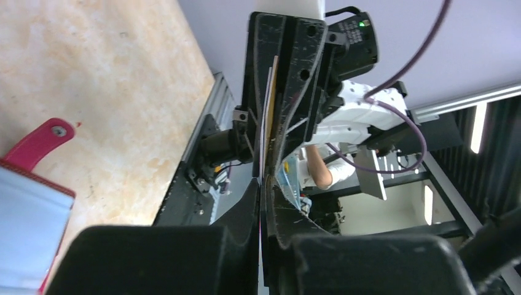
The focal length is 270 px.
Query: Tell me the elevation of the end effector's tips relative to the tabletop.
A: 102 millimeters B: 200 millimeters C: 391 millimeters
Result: B
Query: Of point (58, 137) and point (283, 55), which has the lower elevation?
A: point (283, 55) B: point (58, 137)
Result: B
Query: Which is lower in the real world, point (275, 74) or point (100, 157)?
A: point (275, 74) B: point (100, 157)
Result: B
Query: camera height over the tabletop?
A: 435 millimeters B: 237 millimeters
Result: B
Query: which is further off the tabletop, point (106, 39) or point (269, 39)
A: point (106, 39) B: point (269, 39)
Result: B
